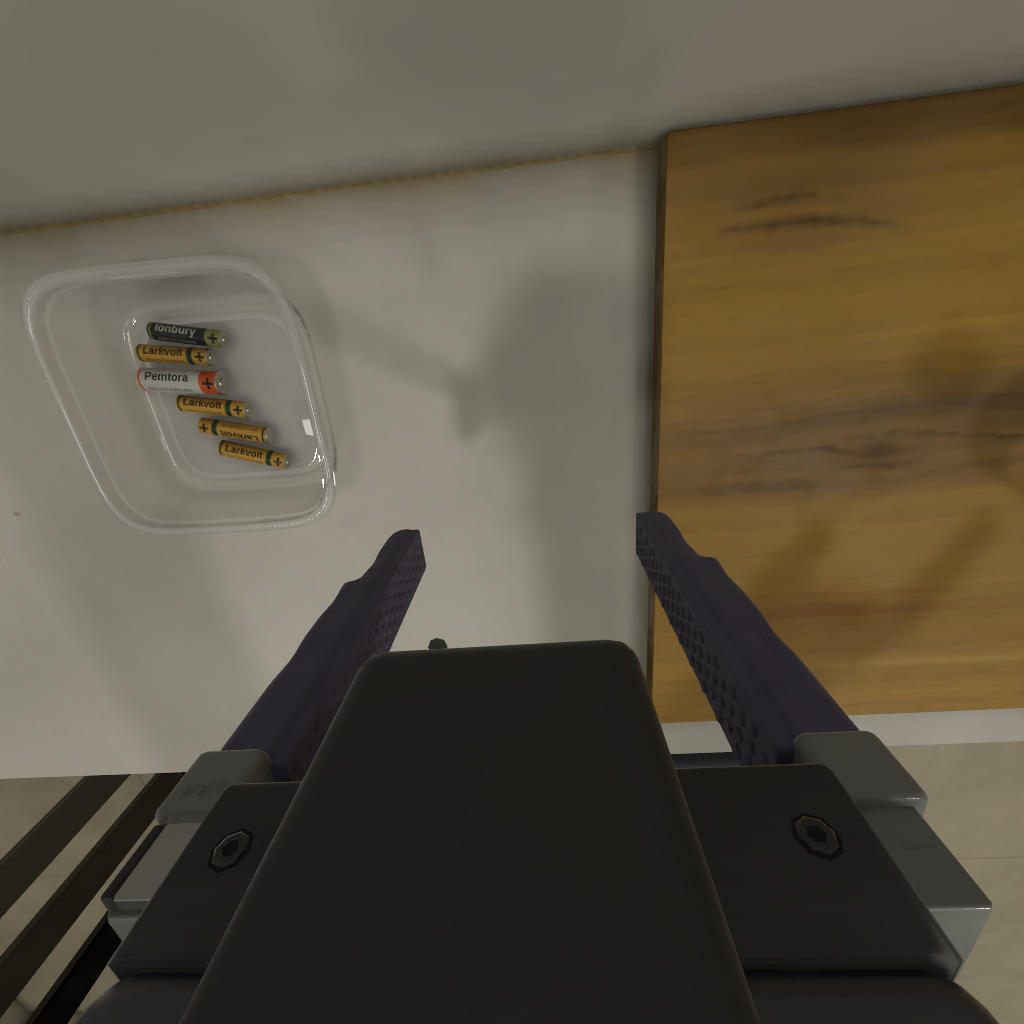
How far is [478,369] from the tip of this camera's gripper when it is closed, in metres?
0.147

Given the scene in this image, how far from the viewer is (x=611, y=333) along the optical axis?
26.3 centimetres

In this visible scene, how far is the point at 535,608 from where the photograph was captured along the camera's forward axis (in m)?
0.338

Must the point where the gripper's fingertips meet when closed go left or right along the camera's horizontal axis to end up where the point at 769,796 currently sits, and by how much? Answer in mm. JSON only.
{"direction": "right", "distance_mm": 25}

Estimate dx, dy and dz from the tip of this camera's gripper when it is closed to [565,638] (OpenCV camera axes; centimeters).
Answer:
(3.6, 8.9, 17.9)

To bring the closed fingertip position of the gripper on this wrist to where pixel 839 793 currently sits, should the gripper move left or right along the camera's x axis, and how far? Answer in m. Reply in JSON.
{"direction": "right", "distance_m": 0.033}

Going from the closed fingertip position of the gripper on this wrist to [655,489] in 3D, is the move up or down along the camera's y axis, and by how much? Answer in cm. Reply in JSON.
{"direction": "up", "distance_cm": 2.5}

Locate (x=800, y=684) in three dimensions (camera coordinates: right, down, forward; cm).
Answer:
(5.2, 3.1, 8.0)

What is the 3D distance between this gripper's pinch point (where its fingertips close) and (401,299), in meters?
0.179

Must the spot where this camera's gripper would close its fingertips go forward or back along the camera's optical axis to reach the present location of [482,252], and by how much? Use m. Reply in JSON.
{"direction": "forward", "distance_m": 0.081}

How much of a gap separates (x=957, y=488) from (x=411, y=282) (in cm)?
35.4

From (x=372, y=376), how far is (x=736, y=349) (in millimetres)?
216

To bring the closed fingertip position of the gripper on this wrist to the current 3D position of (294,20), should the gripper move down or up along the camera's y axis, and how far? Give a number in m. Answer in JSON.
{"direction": "up", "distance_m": 0.143}

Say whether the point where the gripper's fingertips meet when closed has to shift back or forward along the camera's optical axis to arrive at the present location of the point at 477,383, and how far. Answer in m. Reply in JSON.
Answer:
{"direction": "forward", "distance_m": 0.108}

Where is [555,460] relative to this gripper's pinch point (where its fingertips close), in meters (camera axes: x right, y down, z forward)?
(0.023, -0.045, 0.125)

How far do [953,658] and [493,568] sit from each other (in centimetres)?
34.0

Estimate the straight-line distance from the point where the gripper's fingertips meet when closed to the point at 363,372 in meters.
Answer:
0.177

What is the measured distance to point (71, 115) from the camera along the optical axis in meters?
0.150

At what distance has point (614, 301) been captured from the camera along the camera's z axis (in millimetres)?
256

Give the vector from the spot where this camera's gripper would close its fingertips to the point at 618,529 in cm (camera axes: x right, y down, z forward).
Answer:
(6.9, 0.1, 14.2)
